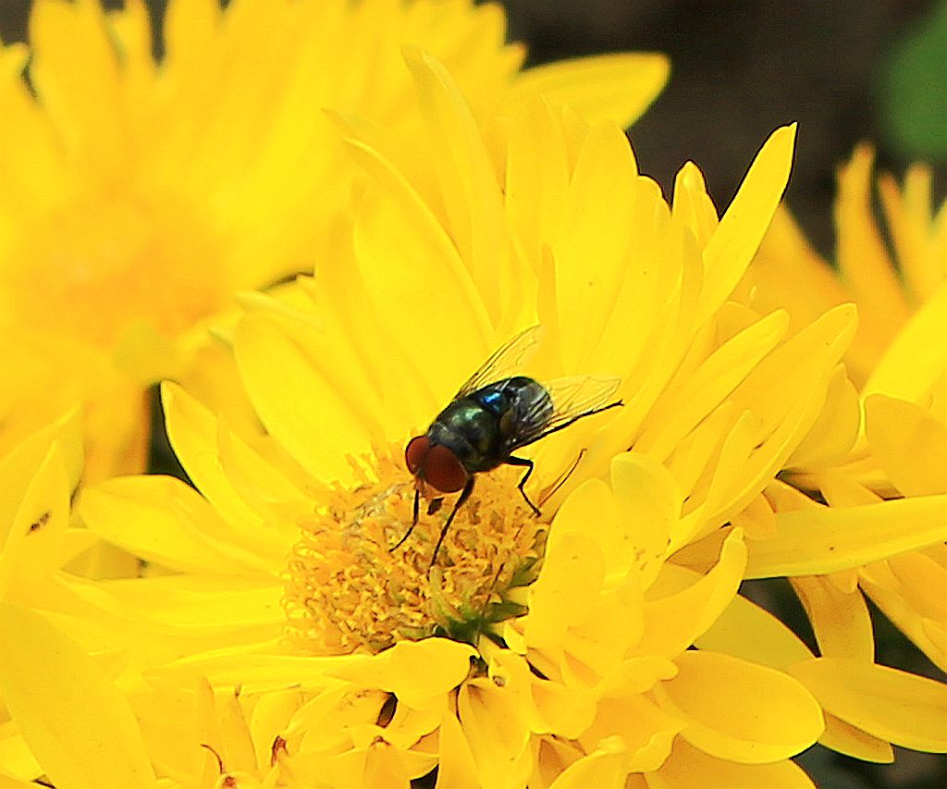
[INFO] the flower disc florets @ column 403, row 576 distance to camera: 0.141 m
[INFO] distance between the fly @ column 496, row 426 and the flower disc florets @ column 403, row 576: 0.010 m
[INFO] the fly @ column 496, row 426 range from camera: 0.140 m
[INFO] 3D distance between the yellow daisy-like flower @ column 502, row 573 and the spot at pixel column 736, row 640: 0.016 m
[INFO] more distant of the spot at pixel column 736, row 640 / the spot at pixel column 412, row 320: the spot at pixel column 412, row 320
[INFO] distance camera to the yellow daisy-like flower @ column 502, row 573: 0.140 m
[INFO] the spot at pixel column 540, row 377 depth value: 0.144 m
